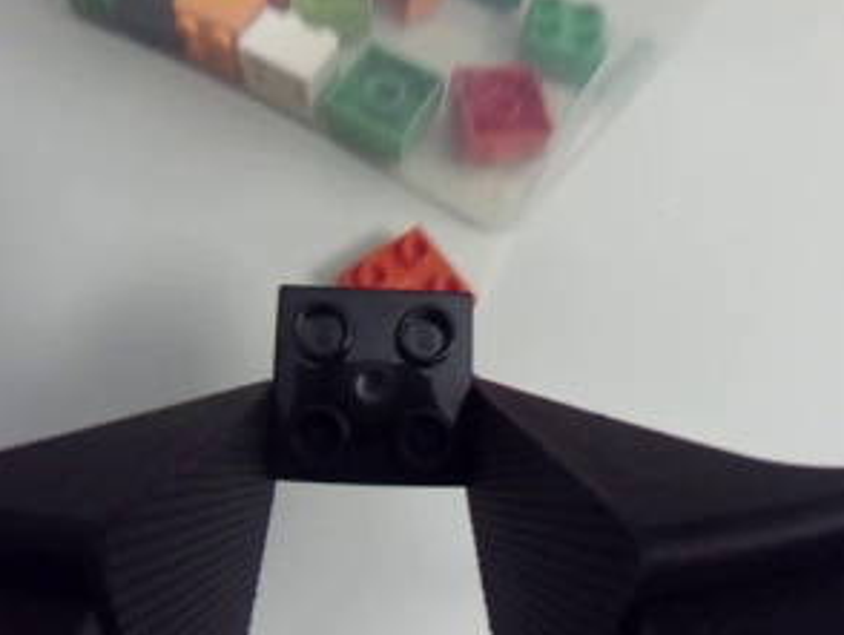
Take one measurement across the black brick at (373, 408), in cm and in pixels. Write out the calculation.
True size ≈ 2.8 cm
Edge pixels: (370, 480), (378, 290)
Size in the image = √((378 − 370)² + (480 − 290)²) = 190 px
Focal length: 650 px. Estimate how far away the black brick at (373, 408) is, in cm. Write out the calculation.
Distance = focal length × true size ÷ size in the image = 650 × 2.8 ÷ 190 = 9.6 cm
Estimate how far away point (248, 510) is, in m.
0.082
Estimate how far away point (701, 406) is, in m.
0.206
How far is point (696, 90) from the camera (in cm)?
27.4
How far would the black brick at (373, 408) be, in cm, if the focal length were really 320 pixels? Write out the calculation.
Distance = focal length × true size ÷ size in the image = 320 × 2.8 ÷ 190 = 4.7 cm
